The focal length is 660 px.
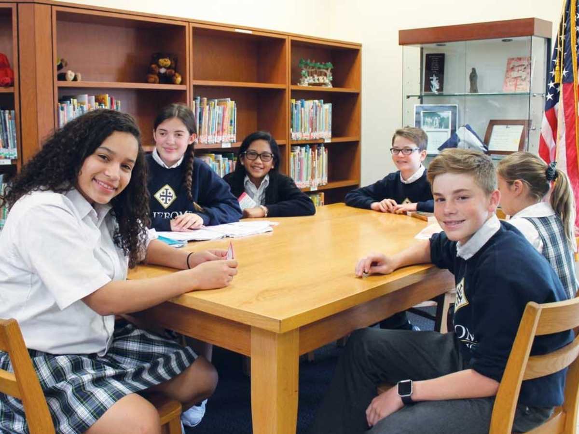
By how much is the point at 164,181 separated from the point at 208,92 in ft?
5.37

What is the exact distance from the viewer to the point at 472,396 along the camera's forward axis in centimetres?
154

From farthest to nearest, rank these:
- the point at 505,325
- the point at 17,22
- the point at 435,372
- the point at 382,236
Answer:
the point at 17,22 > the point at 382,236 > the point at 435,372 > the point at 505,325

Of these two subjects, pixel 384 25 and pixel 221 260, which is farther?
pixel 384 25

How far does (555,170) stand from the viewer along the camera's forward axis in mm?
2096

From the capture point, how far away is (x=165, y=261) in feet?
6.73

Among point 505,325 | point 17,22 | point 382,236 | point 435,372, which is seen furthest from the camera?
point 17,22

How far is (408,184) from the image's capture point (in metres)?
3.44

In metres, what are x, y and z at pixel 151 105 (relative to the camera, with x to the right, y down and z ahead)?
(-0.85, -0.68, 4.07)

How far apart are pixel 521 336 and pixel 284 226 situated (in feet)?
5.03

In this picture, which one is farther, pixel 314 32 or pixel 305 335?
pixel 314 32

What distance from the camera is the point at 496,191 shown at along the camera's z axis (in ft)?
5.82

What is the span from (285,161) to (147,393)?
2.98 m

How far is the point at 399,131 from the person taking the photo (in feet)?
11.4

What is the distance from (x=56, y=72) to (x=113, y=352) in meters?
1.95

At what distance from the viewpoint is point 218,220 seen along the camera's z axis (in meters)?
2.82

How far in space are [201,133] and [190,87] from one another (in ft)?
1.00

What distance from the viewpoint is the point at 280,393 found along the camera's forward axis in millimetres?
1503

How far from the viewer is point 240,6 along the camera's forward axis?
469 cm

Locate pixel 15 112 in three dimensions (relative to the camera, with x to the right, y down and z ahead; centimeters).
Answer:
(-135, -52, 328)

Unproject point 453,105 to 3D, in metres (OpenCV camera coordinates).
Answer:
(1.09, -0.74, 4.39)

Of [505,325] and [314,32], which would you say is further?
[314,32]

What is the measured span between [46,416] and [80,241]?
0.41 m
